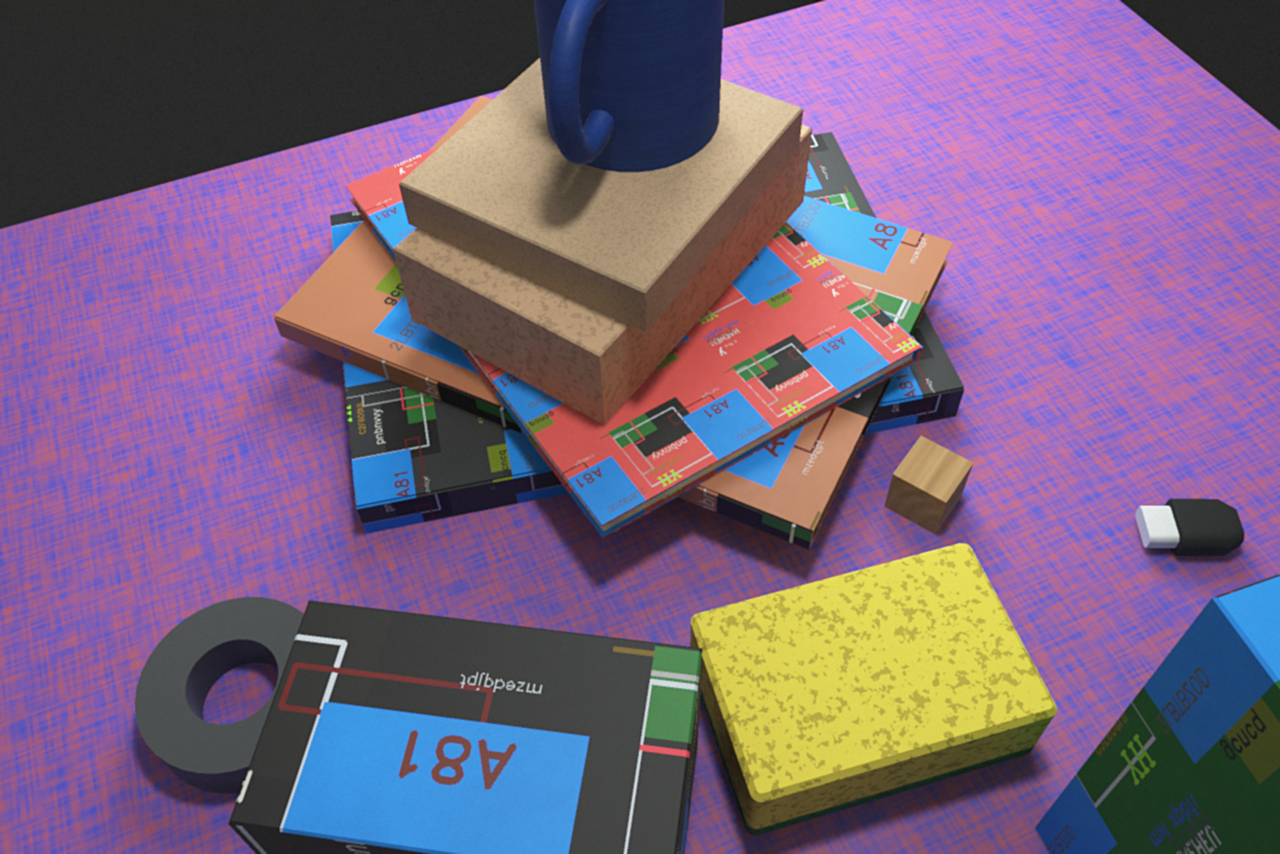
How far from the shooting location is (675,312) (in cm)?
44.3

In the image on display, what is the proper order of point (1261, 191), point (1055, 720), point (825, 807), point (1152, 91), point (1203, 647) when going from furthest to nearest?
1. point (1152, 91)
2. point (1261, 191)
3. point (1055, 720)
4. point (825, 807)
5. point (1203, 647)

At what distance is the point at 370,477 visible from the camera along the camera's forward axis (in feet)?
1.476

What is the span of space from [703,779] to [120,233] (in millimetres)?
394

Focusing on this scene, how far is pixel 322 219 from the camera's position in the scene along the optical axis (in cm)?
56.9

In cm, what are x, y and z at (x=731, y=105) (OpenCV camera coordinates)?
(3.6, -12.7, 45.1)

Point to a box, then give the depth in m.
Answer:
(592, 211), 0.416 m

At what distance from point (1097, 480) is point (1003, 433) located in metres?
0.041

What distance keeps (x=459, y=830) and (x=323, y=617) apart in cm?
8.1

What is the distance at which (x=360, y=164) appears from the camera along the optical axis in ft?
1.949

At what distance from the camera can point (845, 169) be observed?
0.555 m

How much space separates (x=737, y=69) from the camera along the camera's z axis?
2.088 ft

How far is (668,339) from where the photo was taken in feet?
1.474

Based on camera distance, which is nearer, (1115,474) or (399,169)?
(1115,474)

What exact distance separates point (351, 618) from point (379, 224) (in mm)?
219

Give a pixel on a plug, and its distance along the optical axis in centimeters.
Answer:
(1191, 527), 43.4 centimeters

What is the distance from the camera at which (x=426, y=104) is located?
6.850 feet

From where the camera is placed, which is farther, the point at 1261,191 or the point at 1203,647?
the point at 1261,191

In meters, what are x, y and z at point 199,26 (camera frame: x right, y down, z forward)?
(-0.869, -0.790, 2.255)
